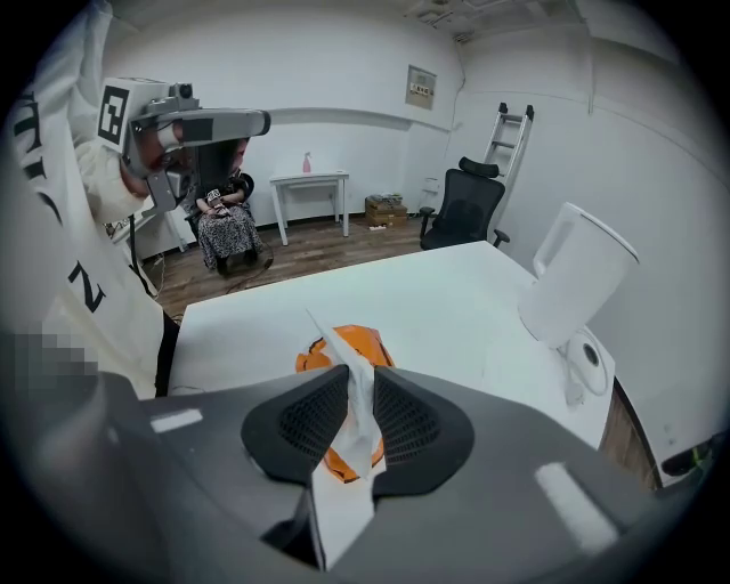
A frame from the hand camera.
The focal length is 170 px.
Given point (327, 126) and point (260, 288), return the one farther from the camera. Answer in a sentence.
Point (327, 126) is deeper.
Relative to the camera, is point (237, 157) farther off than point (334, 260)? Reply YES or NO.
NO
Could you work out the distance between point (334, 260) and point (327, 126)? Tell me briefly.
Roughly 1575 millimetres in a straight line.
